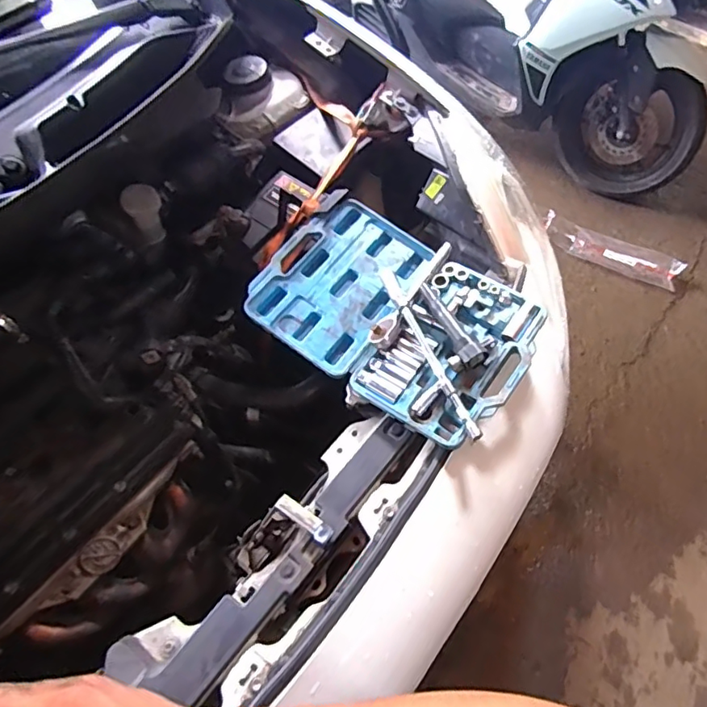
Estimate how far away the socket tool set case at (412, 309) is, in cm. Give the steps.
Endpoints: (284, 243), (510, 395)
Actual span ≈ 38.3 cm
Apparent span = sqrt((510 - 284)^2 + (395 - 243)^2) = 272 px
Focal length ≈ 540 px
Distance from the camera = focal length * actual span / apparent span = 540 * 38.3 / 272 = 76.0 cm
